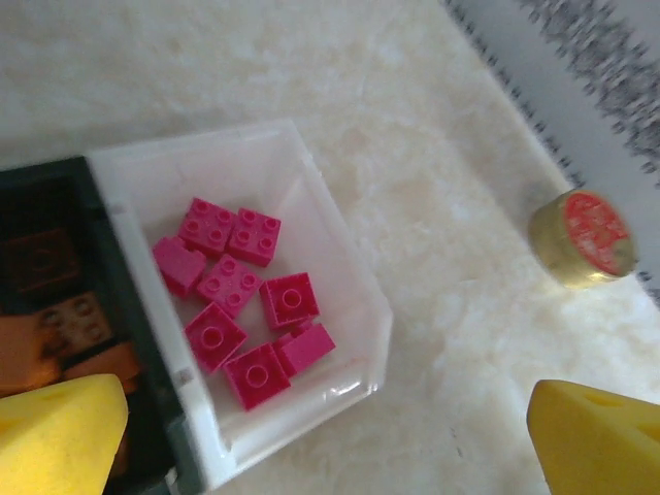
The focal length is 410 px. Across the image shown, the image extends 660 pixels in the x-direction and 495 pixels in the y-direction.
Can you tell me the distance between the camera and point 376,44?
1.469ft

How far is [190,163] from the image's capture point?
23.7cm

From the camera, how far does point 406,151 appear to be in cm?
40.1

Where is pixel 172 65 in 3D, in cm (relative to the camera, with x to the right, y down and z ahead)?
(-12.7, -15.7, 34.0)

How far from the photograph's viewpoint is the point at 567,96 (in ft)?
1.695

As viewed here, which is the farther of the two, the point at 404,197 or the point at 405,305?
the point at 404,197

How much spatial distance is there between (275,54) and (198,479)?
35.6cm

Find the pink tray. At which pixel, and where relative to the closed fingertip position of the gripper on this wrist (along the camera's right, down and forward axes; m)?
[300, 414], offset (-0.014, 0.059, 0.137)

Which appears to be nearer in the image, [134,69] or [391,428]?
[391,428]

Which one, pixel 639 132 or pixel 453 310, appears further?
pixel 639 132

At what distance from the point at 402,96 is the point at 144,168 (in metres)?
0.302

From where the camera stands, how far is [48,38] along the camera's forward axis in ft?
1.012

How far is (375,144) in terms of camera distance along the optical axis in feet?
1.278

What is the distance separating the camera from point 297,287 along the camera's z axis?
0.920ft

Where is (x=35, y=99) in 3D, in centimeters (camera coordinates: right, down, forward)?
(-20.6, -10.8, 28.7)

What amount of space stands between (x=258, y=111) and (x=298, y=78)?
6.3 centimetres

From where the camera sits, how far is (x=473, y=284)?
14.48 inches

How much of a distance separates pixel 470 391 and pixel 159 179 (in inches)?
10.98
